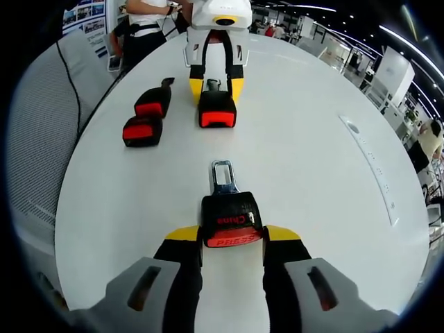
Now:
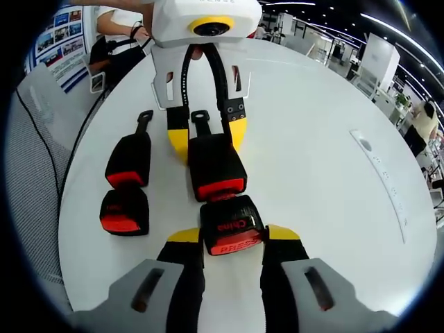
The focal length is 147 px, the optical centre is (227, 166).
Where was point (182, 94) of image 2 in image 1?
[202, 58]
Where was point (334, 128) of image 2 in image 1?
[324, 110]
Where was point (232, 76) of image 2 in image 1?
[236, 51]
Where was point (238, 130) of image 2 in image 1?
[238, 87]
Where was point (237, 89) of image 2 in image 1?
[239, 60]
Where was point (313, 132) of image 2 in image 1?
[302, 107]
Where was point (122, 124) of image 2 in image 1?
[147, 85]
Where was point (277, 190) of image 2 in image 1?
[261, 132]
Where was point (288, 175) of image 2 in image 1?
[272, 125]
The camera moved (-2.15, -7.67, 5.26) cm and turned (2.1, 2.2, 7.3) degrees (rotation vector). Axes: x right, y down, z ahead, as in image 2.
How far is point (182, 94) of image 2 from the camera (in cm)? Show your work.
Same point in image 1: (202, 58)
Lens distortion: too large to triangulate
Depth ≈ 12.2 cm
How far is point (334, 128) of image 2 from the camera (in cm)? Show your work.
Same point in image 1: (324, 110)
Lens distortion: too large to triangulate
Depth ≈ 25.4 cm
